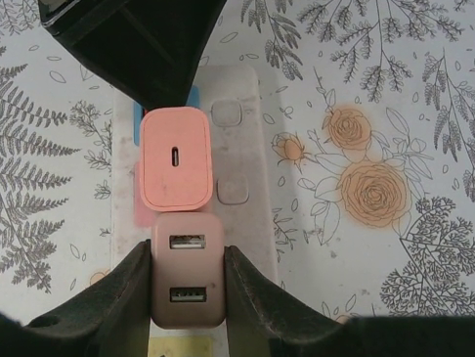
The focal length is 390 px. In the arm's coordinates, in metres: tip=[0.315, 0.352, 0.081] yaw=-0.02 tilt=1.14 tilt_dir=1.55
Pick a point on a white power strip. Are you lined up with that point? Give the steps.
White power strip: at (255, 236)
Where the gripper would land, going straight down: (189, 253)
Error right in the picture: about 0.033 m
Error up in the picture: about 0.014 m
Picture right, in the arm's axes = (cos(yaw), sin(yaw)) = (cos(-0.02), sin(-0.02)) = (1.000, -0.020)
Picture up, in the arm's axes = (-sin(yaw), cos(yaw)) = (0.020, 1.000)
Move = error right * picture right + error up * picture up = 0.033 * (1.000, -0.020) + 0.014 * (0.020, 1.000) = (0.033, 0.013) m
Target = tip + move = (0.315, 0.352) + (0.033, 0.013) = (0.348, 0.365) m
Length of the move = sqrt(0.033^2 + 0.013^2) = 0.035 m
Lined up (within 0.02 m)? 0.035 >= 0.02, so no
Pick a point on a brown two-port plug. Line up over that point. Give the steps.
Brown two-port plug: at (187, 284)
Where the gripper would land, going straight down: (189, 253)
Error right in the picture: about -0.001 m
Error up in the picture: about -0.012 m
Picture right, in the arm's axes = (cos(yaw), sin(yaw)) = (cos(-0.02), sin(-0.02)) = (1.000, -0.020)
Picture up, in the arm's axes = (-sin(yaw), cos(yaw)) = (0.020, 1.000)
Move = error right * picture right + error up * picture up = -0.001 * (1.000, -0.020) + (-0.012) * (0.020, 1.000) = (-0.001, -0.012) m
Target = tip + move = (0.315, 0.352) + (-0.001, -0.012) = (0.314, 0.340) m
Length of the move = sqrt((-0.001)^2 + (-0.012)^2) = 0.012 m
Lined up to begin with (within 0.02 m)? 0.012 < 0.02, so yes
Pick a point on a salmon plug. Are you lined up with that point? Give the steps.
Salmon plug: at (174, 159)
Where the gripper would land, going straight down: (189, 253)
Error right in the picture: about -0.006 m
Error up in the picture: about 0.034 m
Picture right, in the arm's axes = (cos(yaw), sin(yaw)) = (cos(-0.02), sin(-0.02)) = (1.000, -0.020)
Picture up, in the arm's axes = (-sin(yaw), cos(yaw)) = (0.020, 1.000)
Move = error right * picture right + error up * picture up = -0.006 * (1.000, -0.020) + 0.034 * (0.020, 1.000) = (-0.005, 0.034) m
Target = tip + move = (0.315, 0.352) + (-0.005, 0.034) = (0.310, 0.386) m
Length of the move = sqrt((-0.005)^2 + 0.034^2) = 0.034 m
Lined up (within 0.02 m)? 0.034 >= 0.02, so no
